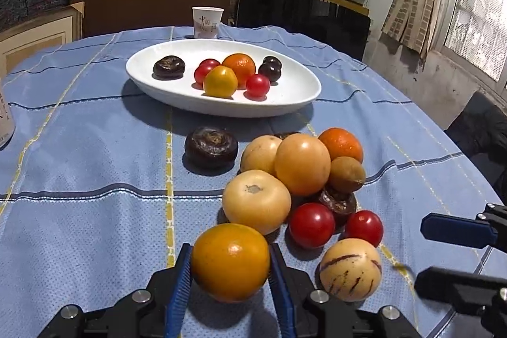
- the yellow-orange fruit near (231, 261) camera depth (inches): 4
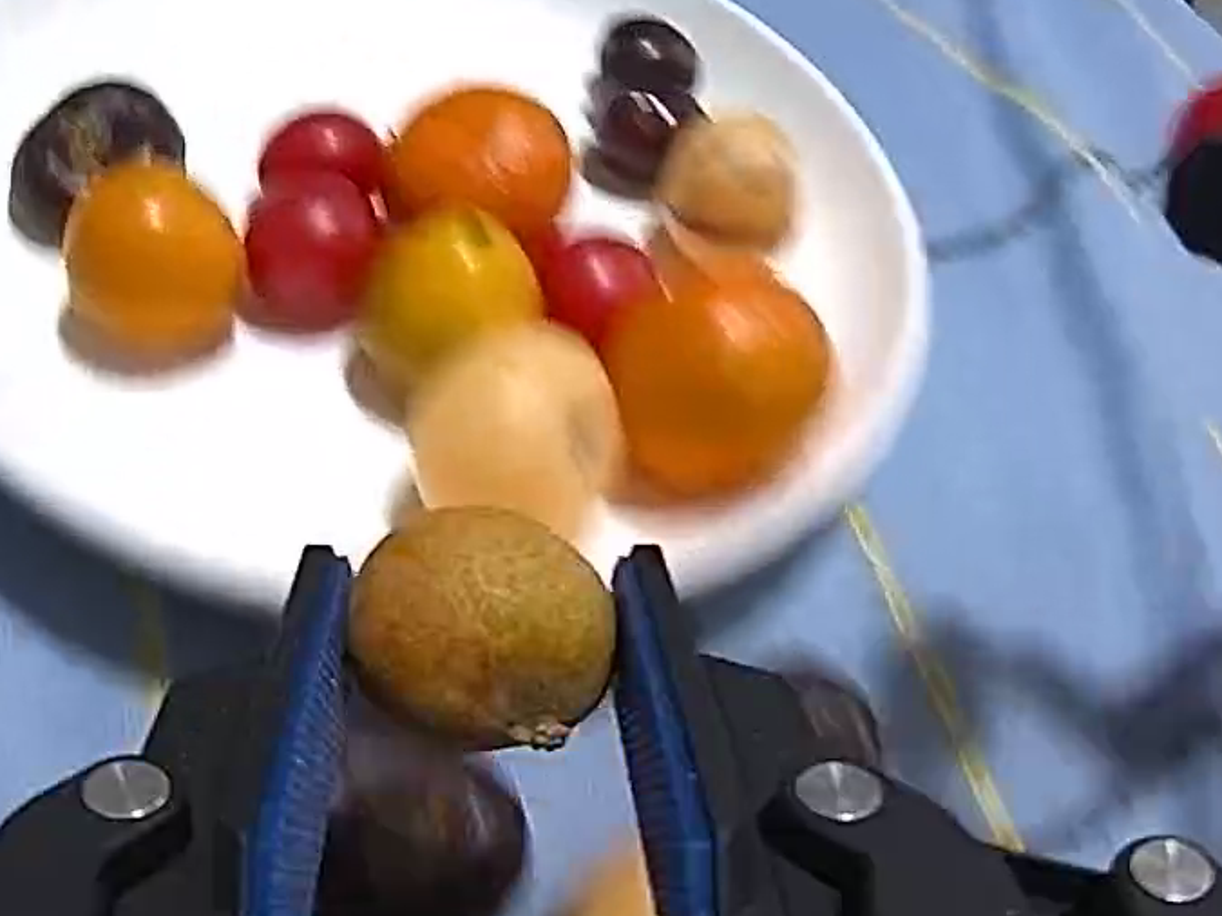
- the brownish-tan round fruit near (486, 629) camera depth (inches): 4
